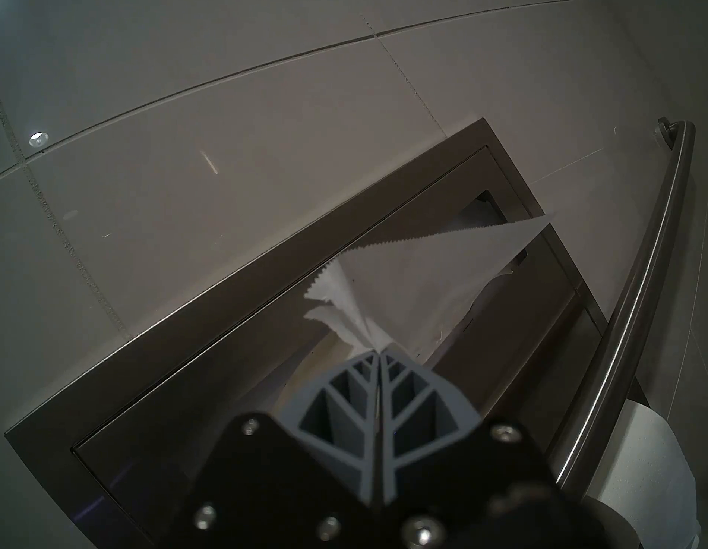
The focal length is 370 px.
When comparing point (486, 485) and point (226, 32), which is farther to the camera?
point (226, 32)

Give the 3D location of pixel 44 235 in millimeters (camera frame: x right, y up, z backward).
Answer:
(-167, 20, -176)

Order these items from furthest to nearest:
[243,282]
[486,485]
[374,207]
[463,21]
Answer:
[463,21] → [374,207] → [243,282] → [486,485]

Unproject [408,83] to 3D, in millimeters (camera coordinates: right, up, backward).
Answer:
(51, 180, -323)

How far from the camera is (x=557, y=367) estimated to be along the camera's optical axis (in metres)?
0.330

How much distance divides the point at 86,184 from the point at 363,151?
0.189 m

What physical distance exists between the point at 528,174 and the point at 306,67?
260mm

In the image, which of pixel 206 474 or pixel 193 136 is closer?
pixel 206 474

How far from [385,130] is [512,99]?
210 millimetres

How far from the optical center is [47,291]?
0.173 metres

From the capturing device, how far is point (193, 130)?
0.737ft

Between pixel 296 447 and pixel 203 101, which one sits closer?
pixel 296 447

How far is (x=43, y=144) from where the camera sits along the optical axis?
18.2 centimetres

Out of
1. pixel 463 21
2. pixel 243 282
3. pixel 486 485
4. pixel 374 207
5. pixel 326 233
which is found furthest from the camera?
pixel 463 21

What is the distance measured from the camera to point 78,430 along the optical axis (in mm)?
163

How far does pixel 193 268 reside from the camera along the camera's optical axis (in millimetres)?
210

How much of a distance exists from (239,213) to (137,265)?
66 millimetres

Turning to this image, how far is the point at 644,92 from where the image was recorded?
0.685 metres

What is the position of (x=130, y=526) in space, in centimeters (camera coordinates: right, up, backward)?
(-11.4, -12.8, -16.3)

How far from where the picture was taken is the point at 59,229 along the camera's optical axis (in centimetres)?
18.1

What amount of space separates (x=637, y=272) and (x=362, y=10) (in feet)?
1.293

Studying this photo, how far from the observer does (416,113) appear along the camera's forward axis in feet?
1.042

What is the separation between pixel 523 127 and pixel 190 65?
13.89 inches
